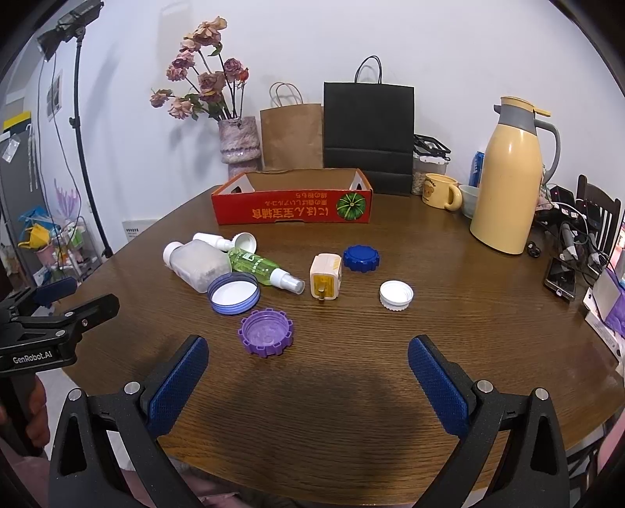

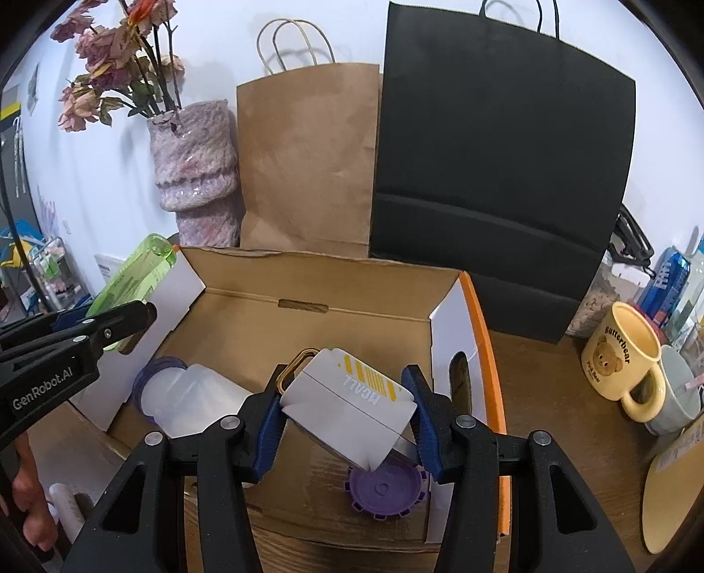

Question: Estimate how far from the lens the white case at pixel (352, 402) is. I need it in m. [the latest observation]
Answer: 0.085 m.

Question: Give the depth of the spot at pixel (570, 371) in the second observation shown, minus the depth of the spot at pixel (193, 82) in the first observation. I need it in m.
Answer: -0.399 m.

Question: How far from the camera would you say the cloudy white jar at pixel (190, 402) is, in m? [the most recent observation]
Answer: 0.154 m.

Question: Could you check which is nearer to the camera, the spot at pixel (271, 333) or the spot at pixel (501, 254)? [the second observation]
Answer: The spot at pixel (501, 254).

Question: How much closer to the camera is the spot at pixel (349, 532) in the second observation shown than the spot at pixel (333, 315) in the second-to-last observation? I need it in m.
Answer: 0.134 m.

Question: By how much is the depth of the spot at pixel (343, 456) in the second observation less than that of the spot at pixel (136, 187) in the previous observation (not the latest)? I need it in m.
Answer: 0.850 m.

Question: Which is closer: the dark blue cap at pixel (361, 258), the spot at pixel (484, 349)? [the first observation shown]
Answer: The spot at pixel (484, 349).

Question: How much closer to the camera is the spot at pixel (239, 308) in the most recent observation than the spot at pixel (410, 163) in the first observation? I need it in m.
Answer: 0.282 m.

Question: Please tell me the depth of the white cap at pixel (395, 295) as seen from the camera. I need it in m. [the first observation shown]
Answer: 0.262 m.

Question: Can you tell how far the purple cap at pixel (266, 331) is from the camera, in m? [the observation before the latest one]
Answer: 0.231 m.

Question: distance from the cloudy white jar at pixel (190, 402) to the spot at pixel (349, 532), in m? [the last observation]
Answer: 0.139 m.

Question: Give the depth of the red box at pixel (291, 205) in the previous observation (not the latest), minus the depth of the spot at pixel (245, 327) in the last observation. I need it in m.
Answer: 0.181 m.

